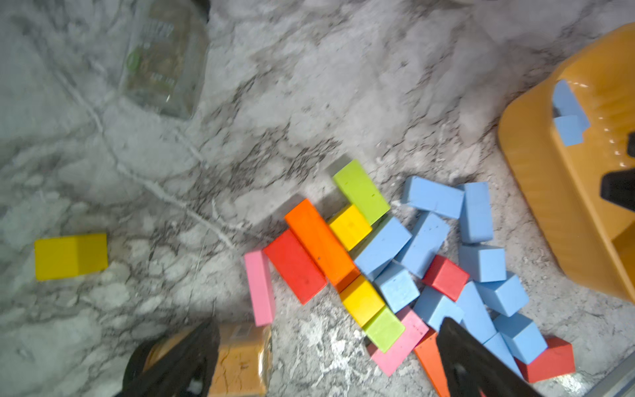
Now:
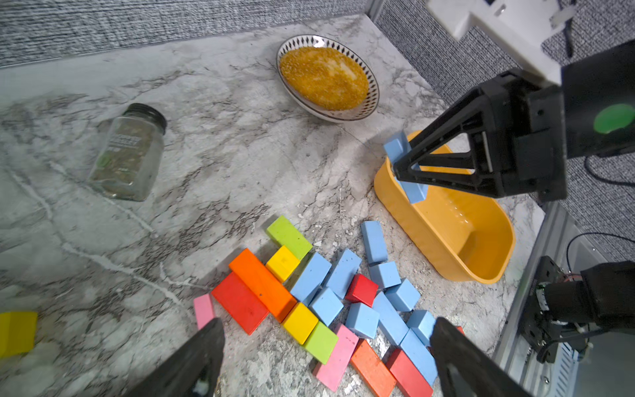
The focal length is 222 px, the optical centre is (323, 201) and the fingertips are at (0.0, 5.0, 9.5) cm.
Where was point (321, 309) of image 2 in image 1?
[390, 292]
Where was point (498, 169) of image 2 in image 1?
out of view
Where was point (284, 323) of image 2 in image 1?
[343, 298]
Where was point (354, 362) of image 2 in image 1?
[417, 352]
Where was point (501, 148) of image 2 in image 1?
out of view
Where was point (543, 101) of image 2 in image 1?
out of view
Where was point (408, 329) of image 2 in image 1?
[496, 332]
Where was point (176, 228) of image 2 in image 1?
[227, 159]
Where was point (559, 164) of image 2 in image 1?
out of view
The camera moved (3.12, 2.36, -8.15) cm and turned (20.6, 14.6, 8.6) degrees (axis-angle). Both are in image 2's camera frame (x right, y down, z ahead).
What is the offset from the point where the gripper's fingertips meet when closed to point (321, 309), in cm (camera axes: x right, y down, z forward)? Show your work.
Same point in image 1: (390, 292)
Lens distortion: small
Corrected for the turn = (390, 292) rotated by (-20.6, -14.6, -8.6) degrees = (361, 387)
Parallax in y = 387 - 309 = 78 px
Pixels from centre = 387 - 201 = 186 px
Depth = (focal length * move down - pixels from centre * move ahead) / parallax = (222 * 2.36 - 186 * (-8.15)) / 78 = (523.92 - (-1515.9)) / 78 = 2039.82 / 78 = 26.2 cm
Right of the camera ~ -0.3 cm
Down from the camera ~ 11.8 cm
Offset = (right, down, depth) - fingertips = (-0.3, 11.8, 26.2) - (0.0, 5.0, 9.5) = (-0.3, 6.8, 16.7) cm
Between the fingers? no
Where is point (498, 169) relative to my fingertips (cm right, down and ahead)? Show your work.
Same point in image 1: out of view, so can't triangulate
Depth ~ 14.0 cm
Right of the camera = (x - centre x) * depth / focal length = (498 - 323) * 14.0 / 222 = 11.0 cm
Down from the camera = (y - centre y) * depth / focal length = (169 - 201) * 14.0 / 222 = -2.0 cm
Offset = (right, down, depth) - fingertips = (11.0, -2.0, 14.0) - (0.0, 5.0, 9.5) = (11.0, -7.0, 4.5) cm
Between the fingers? no
